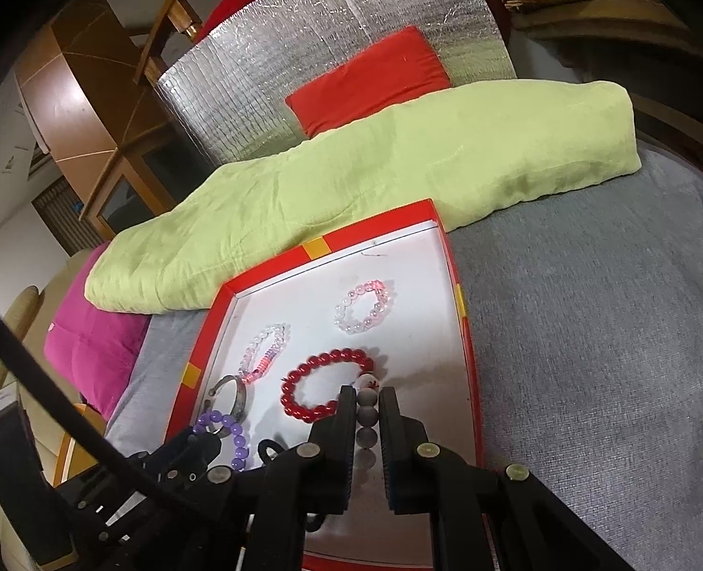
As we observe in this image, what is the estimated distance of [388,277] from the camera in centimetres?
23.4

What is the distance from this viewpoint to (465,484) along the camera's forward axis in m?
0.06

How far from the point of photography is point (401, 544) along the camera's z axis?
95mm

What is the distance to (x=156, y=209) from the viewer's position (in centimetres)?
75.0

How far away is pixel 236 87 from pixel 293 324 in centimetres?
82.2

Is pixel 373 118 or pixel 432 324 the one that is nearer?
pixel 432 324

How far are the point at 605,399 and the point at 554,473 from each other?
4.9cm

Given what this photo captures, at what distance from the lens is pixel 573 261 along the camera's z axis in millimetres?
168

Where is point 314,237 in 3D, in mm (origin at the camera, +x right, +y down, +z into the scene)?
(-39, -50, 300)

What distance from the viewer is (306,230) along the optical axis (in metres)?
0.30

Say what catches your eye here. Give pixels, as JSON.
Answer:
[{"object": "red bead bracelet", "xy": [328, 385]}]

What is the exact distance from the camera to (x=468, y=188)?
0.23 meters

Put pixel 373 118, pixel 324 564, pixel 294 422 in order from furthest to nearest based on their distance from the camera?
pixel 373 118, pixel 294 422, pixel 324 564

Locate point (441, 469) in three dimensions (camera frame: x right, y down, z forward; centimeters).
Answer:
(2.4, 4.8, 6.2)

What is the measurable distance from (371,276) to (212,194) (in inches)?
17.20

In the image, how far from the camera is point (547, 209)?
21.7 centimetres

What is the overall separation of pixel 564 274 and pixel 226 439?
29.0 centimetres

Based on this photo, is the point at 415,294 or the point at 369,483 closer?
the point at 369,483
